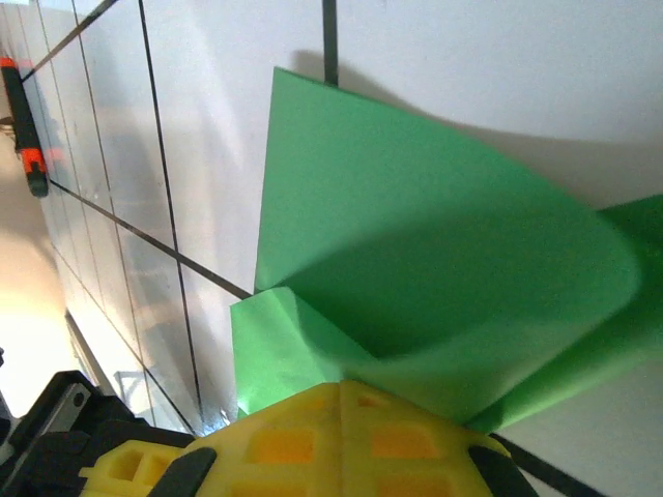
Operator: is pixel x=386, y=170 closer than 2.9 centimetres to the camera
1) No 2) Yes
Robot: 1
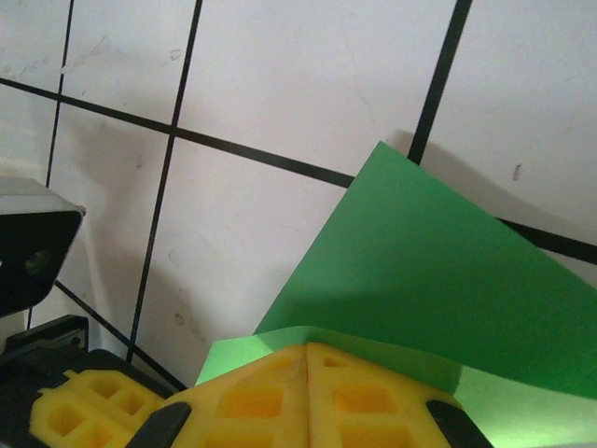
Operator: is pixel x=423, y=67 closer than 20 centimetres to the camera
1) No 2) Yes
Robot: 2
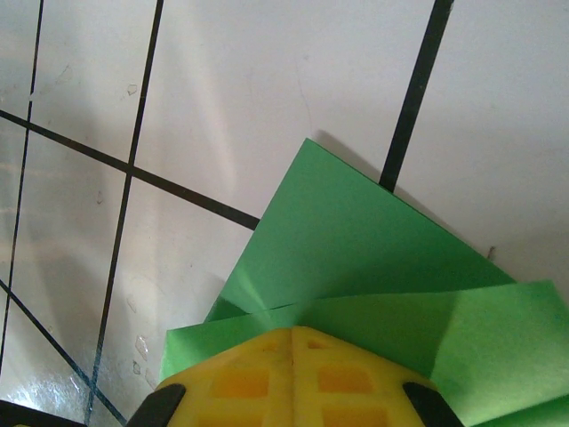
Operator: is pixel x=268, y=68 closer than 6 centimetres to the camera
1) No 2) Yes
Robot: 1
